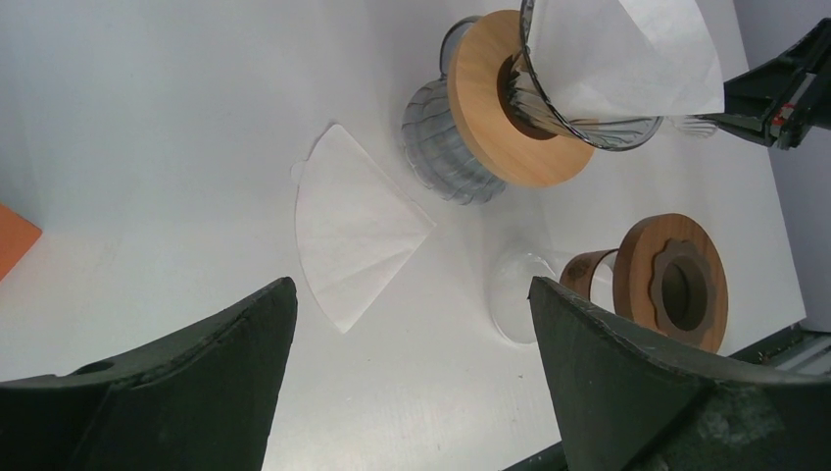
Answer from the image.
My fingers vs the white paper filter @ 362,225: how far apart, left to right? Answer in a sentence.
The left-right offset of the white paper filter @ 362,225 with respect to the end effector is 4.1cm left.
Tell me how much farther the gripper must advance to line up with the white paper filter @ 362,225. Answer in a sentence.
The gripper's remaining advance to be level with the white paper filter @ 362,225 is 13.4cm.
The gripper needs to line up with the orange block @ 19,231; what side-to-side move does that take? Answer in a sentence.
The left/right displacement of the orange block @ 19,231 relative to the tool tip is 20.6cm left.
